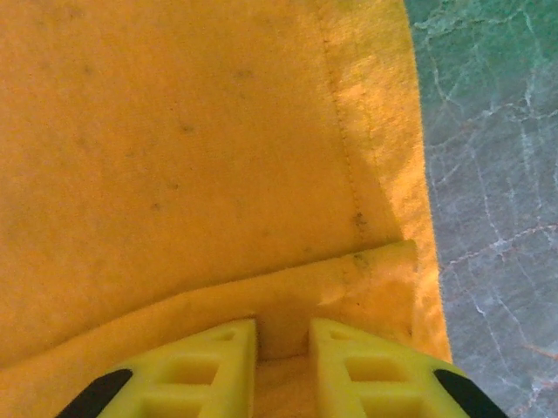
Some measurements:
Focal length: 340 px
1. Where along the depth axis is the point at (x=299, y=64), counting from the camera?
80 mm
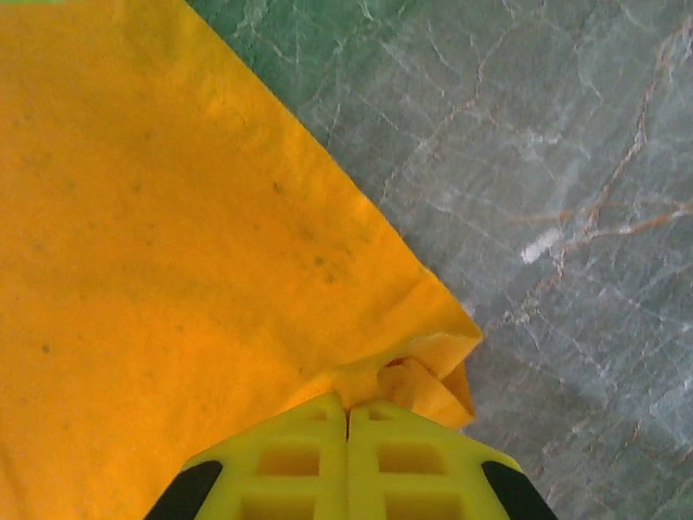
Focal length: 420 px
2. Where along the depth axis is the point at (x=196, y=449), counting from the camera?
170 mm
